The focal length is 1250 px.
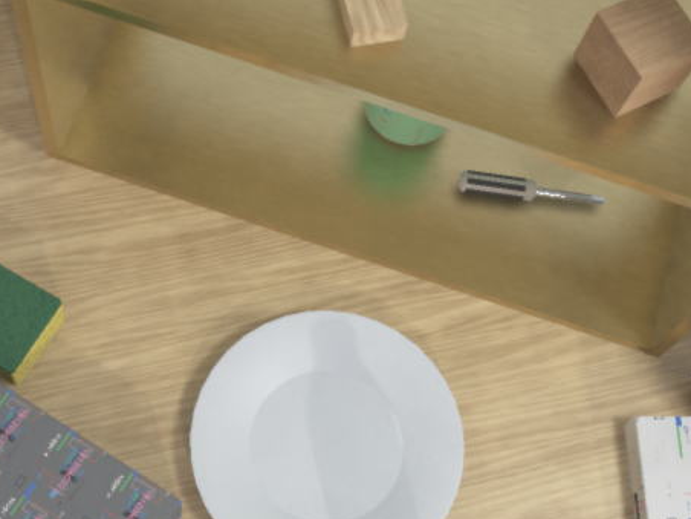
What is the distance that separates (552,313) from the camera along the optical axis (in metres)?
0.986

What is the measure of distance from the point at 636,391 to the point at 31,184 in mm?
502

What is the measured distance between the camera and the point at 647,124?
0.777 meters

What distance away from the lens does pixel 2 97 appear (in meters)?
1.009

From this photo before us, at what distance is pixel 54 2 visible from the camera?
841 mm

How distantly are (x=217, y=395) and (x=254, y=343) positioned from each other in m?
0.048

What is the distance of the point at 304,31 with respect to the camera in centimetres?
77.2

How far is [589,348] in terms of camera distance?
3.252 feet

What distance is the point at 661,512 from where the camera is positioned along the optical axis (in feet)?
3.025

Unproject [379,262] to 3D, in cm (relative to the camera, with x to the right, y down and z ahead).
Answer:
(2.7, 0.2, 99.0)

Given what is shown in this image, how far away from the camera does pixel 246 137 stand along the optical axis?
1010 mm

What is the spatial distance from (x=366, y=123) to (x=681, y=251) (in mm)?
271

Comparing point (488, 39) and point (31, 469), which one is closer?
point (488, 39)

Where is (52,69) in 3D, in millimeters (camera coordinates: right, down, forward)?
(-208, -135, 890)

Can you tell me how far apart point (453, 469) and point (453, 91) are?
0.989ft
